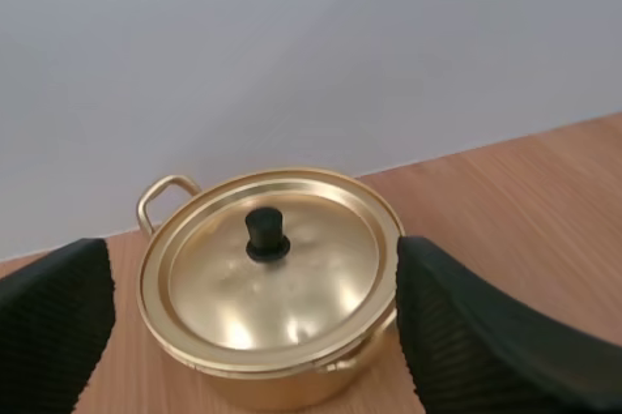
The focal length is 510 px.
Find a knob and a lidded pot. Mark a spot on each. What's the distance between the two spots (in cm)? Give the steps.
Knob: at (263, 230), depth ~ 30.3 cm
Lidded pot: at (272, 384), depth ~ 27.1 cm
Gap in the image plane ~ 7.7 cm
Depth gap = 30.3 - 27.1 = 3.2 cm
Total distance = sqrt(gap in the image plane**2 + depth gap**2) = sqrt(7.7**2 + 3.2**2) = 8.3 cm
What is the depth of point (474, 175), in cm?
48.1
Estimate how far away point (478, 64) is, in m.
0.470
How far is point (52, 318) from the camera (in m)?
0.094
